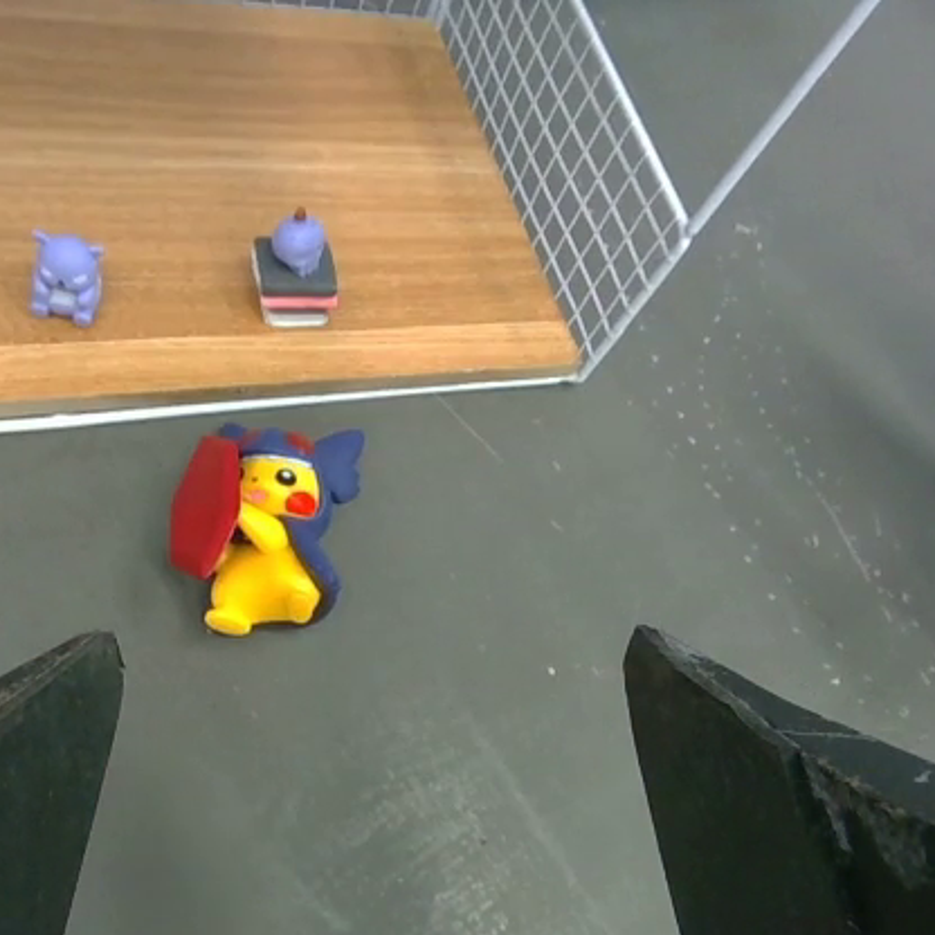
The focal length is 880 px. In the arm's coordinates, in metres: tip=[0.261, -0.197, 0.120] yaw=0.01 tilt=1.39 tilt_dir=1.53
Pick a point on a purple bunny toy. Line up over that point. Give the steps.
Purple bunny toy: at (68, 264)
Going straight down, the gripper lands at: (266, 795)
Gap right in the picture ≈ -0.074 m
Gap up in the picture ≈ 0.138 m
Picture right, in the arm's axes = (cos(yaw), sin(yaw)) = (cos(0.01), sin(0.01)) = (1.000, 0.010)
Picture up, in the arm's axes = (-sin(yaw), cos(yaw)) = (-0.010, 1.000)
Move = gap right × picture right + gap up × picture up = -0.074 × (1.000, 0.010) + 0.138 × (-0.010, 1.000) = (-0.075, 0.137) m
New position = tip + move = (0.261, -0.197) + (-0.075, 0.137) = (0.186, -0.060) m
Length of the move = √((-0.075)² + 0.137²) = 0.156 m
Lined up before the move (within 0.02 m)? 0.156 ≥ 0.02, so no
